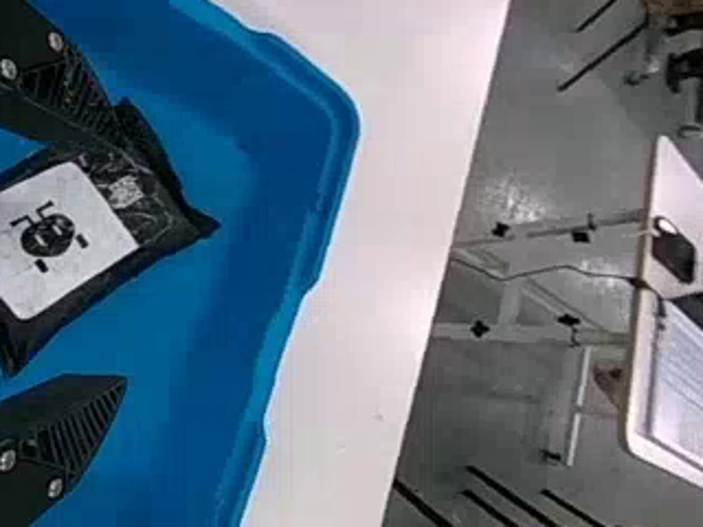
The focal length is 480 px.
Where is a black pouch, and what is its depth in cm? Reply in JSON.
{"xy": [29, 244], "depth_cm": 22.3}
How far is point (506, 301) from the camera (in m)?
1.120
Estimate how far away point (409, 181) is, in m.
0.426
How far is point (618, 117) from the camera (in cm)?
235.4
